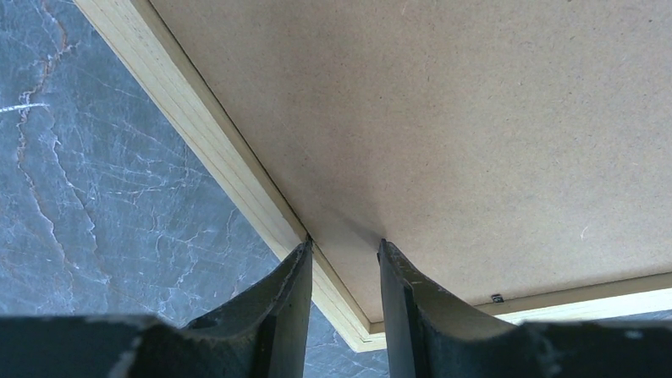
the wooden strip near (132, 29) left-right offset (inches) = left by 2.3
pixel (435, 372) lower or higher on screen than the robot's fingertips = lower
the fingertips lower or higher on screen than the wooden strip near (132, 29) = lower
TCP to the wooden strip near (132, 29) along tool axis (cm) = 2.2
